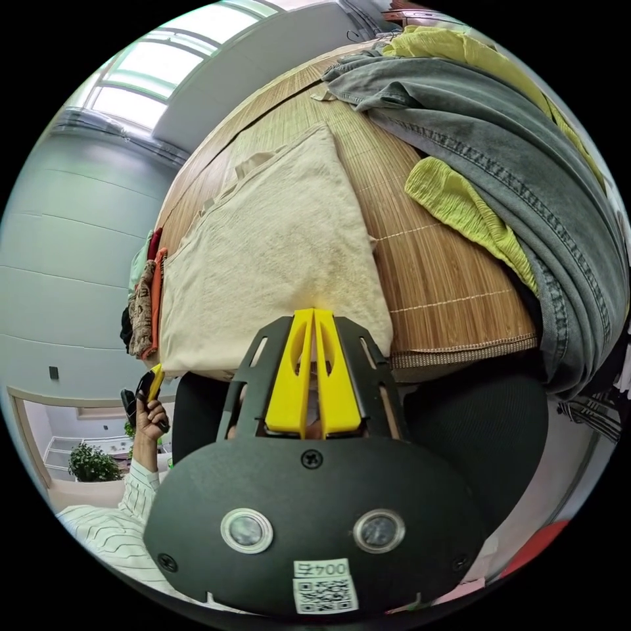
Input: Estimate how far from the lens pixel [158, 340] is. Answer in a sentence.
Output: Seen from the camera, pixel [158, 340] lies at a depth of 47.6 cm.
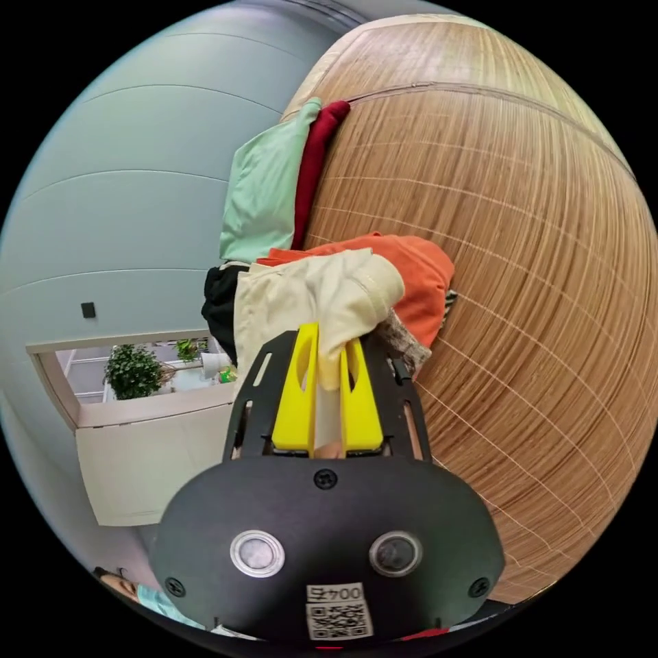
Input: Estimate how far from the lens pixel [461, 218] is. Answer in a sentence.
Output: Seen from the camera, pixel [461, 218] lies at a depth of 15.5 cm.
